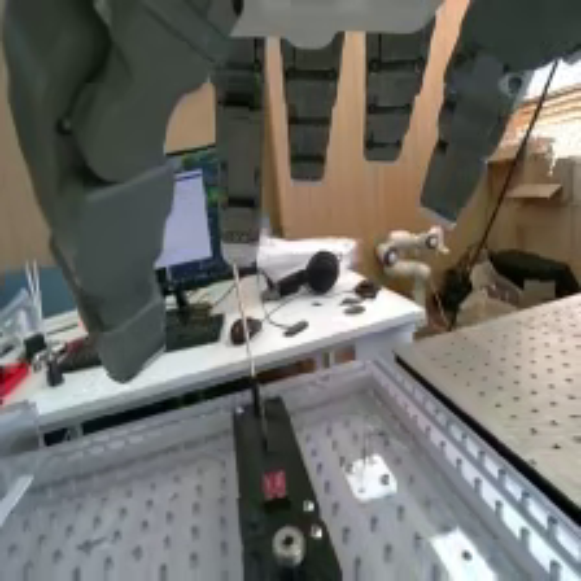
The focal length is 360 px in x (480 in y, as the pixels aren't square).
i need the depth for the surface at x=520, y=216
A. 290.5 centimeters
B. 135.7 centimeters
A.
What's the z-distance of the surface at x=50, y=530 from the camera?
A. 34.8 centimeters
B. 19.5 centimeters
A.
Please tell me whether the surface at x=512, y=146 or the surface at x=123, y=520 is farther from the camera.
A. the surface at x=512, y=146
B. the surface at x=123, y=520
A.
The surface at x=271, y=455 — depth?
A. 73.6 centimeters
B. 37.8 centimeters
B.
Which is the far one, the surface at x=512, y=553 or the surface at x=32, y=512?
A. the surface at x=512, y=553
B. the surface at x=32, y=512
B.
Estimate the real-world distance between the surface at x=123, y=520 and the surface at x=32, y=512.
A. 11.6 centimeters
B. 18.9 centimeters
A.
